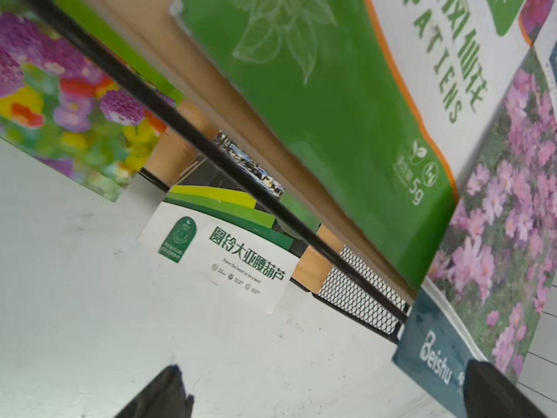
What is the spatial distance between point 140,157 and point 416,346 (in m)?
0.161

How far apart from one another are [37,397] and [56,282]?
0.201 feet

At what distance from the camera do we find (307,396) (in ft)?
1.067

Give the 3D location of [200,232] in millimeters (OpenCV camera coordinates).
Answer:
(-50, 14, 227)

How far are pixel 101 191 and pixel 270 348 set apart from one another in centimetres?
18.1

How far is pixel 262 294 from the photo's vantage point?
265mm

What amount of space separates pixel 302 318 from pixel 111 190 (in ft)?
0.630

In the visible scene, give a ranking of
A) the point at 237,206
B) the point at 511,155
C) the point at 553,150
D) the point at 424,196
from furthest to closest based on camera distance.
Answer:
the point at 237,206 > the point at 553,150 > the point at 511,155 > the point at 424,196

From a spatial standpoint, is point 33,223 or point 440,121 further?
point 33,223

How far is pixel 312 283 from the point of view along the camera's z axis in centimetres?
29.7

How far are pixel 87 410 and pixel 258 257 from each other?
0.132 meters

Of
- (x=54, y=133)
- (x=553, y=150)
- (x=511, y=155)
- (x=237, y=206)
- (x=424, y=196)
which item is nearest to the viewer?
(x=424, y=196)

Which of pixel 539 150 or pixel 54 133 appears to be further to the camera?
pixel 54 133

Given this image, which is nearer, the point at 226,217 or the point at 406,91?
the point at 406,91

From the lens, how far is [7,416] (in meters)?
0.200

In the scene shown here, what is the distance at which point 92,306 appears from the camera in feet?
0.695

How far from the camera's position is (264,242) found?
0.246 metres

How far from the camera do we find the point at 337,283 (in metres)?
0.322

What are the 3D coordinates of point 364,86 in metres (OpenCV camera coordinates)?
(0.022, -0.029, 0.080)

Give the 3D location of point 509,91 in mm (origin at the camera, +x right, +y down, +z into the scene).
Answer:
(91, -43, 120)

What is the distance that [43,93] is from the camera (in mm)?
162

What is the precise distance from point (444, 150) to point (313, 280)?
0.209m

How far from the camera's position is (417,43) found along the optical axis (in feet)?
0.290
